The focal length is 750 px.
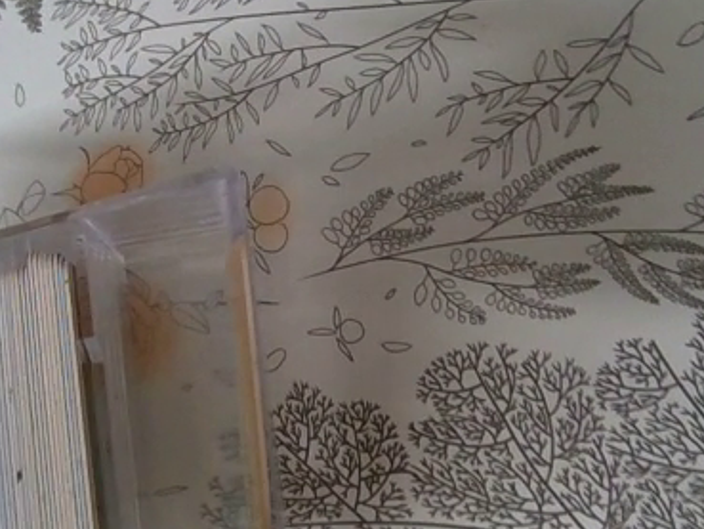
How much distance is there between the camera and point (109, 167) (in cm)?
19.2

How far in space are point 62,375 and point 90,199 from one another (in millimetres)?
87

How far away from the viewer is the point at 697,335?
160 millimetres

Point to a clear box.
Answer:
[199,346]

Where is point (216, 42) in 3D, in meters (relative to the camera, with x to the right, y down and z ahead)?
(-0.035, -0.056, 0.189)

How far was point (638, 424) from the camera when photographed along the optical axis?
160 millimetres

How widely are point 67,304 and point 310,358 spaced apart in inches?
2.79

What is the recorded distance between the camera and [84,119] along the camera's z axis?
195 millimetres

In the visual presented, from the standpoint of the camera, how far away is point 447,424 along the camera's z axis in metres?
0.17

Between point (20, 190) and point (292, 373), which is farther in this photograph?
point (20, 190)

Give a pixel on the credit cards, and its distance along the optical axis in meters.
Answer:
[18,442], 0.116 meters

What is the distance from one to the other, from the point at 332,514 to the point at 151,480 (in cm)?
4.7

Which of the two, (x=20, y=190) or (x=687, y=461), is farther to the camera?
(x=20, y=190)

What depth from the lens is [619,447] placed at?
160mm

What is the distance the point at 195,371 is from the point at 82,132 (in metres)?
0.07

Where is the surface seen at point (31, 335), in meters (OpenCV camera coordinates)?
(-0.053, 0.011, 0.116)

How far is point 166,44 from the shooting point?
0.630ft

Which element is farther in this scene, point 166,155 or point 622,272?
point 166,155

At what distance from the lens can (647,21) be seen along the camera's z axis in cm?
16.8
